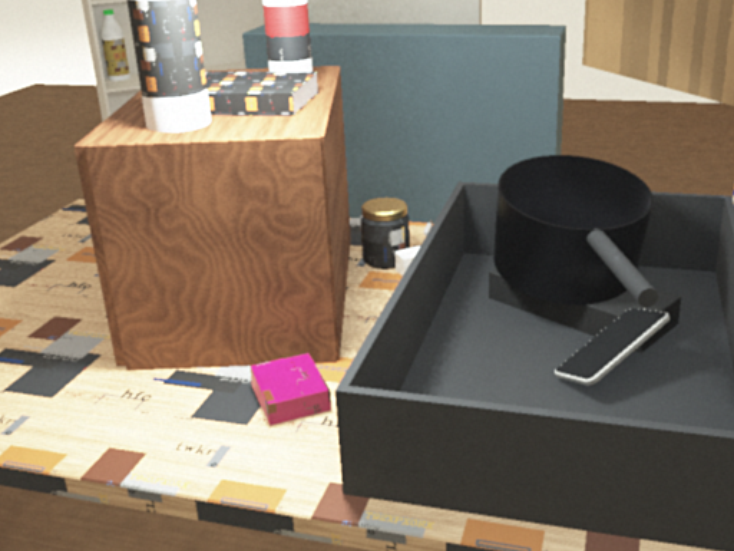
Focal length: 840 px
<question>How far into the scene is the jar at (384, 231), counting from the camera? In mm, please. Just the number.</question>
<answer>1275</answer>
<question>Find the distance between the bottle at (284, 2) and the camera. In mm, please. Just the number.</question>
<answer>1108</answer>
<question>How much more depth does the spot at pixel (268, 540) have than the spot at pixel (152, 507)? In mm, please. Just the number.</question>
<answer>1026</answer>
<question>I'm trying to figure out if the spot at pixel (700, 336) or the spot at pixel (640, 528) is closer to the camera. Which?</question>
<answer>spot at pixel (640, 528)</answer>
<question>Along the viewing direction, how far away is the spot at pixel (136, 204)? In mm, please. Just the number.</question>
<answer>979</answer>
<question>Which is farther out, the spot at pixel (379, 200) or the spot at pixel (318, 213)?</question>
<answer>spot at pixel (379, 200)</answer>
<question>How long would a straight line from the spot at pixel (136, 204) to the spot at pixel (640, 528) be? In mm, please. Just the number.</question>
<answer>637</answer>
